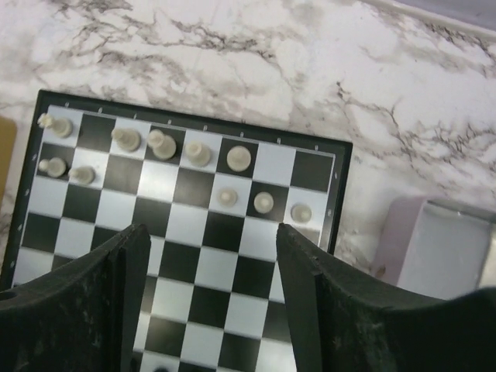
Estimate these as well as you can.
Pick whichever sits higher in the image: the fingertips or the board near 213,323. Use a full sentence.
In the image, the fingertips appear higher than the board near 213,323.
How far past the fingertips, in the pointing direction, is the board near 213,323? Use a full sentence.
Along the gripper's pointing direction, the board lies ahead of the fingertips by 0.012 m.
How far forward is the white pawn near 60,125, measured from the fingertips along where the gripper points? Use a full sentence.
The forward distance from the fingertips along the gripper's pointing direction to the white pawn near 60,125 is 0.148 m.
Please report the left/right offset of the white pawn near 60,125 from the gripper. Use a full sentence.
The arm's lateral step to align the jaws with the white pawn near 60,125 is 0.136 m left.
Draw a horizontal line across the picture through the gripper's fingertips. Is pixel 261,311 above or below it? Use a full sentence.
Pixel 261,311 appears below the gripper's fingertips in the picture.
